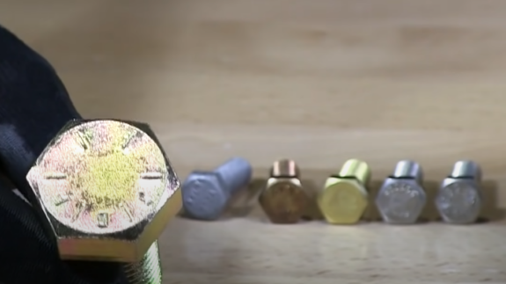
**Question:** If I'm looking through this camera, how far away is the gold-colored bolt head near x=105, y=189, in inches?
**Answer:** Approximately 19.4 inches.

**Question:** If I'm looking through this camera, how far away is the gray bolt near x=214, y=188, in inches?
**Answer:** Approximately 25.3 inches.

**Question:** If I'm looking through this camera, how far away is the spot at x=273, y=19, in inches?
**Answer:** Approximately 32.1 inches.

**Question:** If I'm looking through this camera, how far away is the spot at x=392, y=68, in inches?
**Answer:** Approximately 30.2 inches.

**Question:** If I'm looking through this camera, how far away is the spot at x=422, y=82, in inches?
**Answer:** Approximately 29.6 inches.

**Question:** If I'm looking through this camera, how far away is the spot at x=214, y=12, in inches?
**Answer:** Approximately 32.3 inches.

